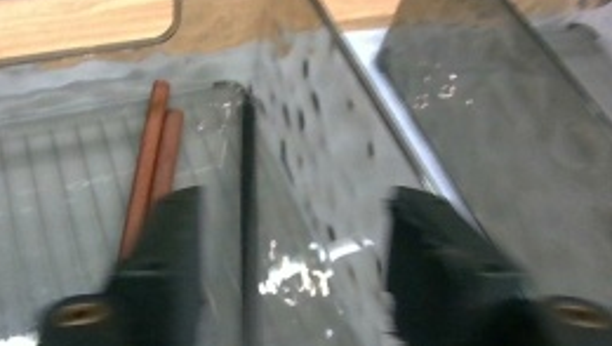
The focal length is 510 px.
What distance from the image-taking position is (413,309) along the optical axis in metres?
0.091

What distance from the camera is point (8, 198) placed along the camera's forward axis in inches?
7.30

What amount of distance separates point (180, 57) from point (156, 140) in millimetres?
41

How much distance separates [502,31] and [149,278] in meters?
0.170

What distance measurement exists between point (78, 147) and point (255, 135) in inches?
2.98

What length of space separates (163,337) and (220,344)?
0.348 feet

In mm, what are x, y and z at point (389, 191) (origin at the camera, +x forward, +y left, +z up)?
(155, -24, -6)

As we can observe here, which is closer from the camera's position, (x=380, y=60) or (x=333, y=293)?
(x=333, y=293)

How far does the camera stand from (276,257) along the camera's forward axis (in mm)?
198

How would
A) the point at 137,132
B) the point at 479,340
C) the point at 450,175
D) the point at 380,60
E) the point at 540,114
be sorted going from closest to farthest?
the point at 479,340
the point at 540,114
the point at 137,132
the point at 450,175
the point at 380,60

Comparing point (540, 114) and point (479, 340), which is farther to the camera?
point (540, 114)

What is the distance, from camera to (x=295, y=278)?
194mm

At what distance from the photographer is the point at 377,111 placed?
15.2cm

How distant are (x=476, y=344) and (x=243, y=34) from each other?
0.175 meters

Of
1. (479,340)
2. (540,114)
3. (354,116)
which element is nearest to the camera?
(479,340)

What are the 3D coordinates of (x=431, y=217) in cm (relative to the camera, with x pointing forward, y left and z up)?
(9.4, -2.2, -0.8)

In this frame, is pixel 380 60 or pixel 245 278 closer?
pixel 245 278

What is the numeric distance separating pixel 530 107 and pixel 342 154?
7.1cm

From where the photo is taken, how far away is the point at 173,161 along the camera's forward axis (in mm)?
205

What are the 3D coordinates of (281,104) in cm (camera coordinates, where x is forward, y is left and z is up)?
(21.2, 1.1, 2.8)

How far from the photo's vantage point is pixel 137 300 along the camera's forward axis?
72 mm

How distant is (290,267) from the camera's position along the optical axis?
7.73 inches

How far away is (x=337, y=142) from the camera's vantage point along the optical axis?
177mm
